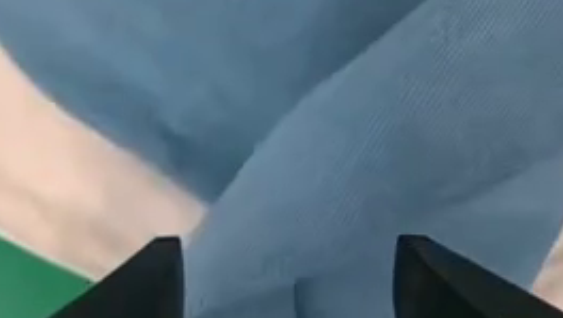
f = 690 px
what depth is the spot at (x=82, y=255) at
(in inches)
9.0 in

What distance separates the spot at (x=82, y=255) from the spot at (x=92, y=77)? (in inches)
2.5 in

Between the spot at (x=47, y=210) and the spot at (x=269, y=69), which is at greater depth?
the spot at (x=47, y=210)

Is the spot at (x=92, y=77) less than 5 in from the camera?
nope

